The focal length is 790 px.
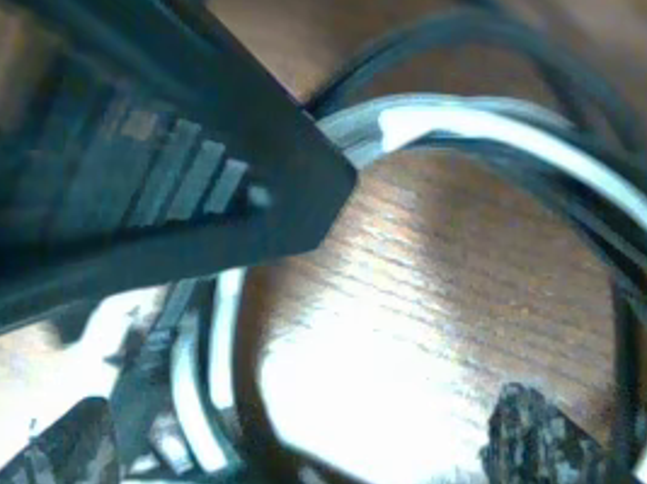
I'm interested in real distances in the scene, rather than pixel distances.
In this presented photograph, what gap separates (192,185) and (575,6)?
107 mm

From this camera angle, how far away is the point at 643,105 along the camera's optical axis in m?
0.162

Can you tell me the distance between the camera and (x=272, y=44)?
0.583 ft

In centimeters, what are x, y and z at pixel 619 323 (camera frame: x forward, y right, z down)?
(16.2, 5.9, 1.6)

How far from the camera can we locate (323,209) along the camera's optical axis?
11.4cm

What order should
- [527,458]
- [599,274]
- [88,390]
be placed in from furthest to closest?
[88,390] → [599,274] → [527,458]

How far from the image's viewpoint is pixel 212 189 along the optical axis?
97 millimetres

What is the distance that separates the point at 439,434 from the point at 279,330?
0.134ft

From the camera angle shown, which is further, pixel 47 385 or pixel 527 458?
pixel 47 385

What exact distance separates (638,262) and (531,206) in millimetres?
32

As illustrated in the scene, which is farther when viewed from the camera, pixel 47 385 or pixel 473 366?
pixel 47 385

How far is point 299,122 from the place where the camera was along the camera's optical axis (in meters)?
0.102

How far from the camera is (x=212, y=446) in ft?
0.572

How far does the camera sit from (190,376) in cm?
17.5

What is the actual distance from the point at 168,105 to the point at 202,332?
0.101 m

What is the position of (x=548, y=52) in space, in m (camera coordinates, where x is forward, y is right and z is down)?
(0.165, 0.047, -0.040)

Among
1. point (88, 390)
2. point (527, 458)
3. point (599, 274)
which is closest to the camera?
point (527, 458)

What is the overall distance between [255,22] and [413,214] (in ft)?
0.187

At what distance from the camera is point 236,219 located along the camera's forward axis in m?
0.103

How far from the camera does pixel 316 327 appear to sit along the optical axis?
0.575ft

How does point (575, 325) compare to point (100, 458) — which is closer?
point (100, 458)

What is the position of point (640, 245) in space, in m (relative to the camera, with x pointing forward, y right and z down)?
(0.136, 0.054, 0.000)

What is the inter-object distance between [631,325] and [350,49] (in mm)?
83
